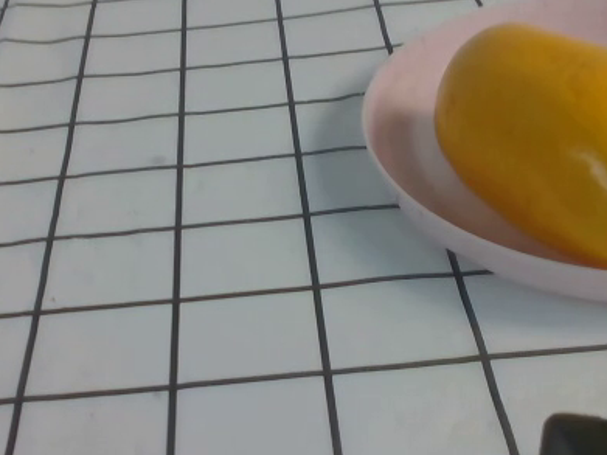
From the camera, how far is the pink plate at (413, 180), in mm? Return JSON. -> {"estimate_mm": 355}
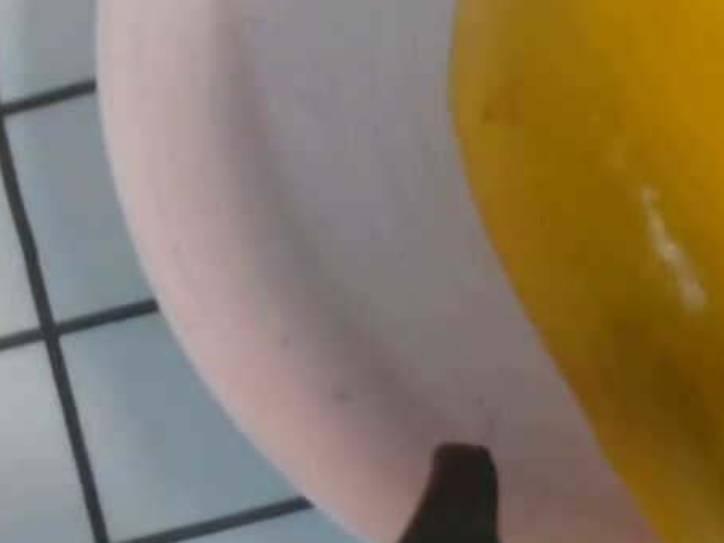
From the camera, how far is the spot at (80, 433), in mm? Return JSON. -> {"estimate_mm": 179}
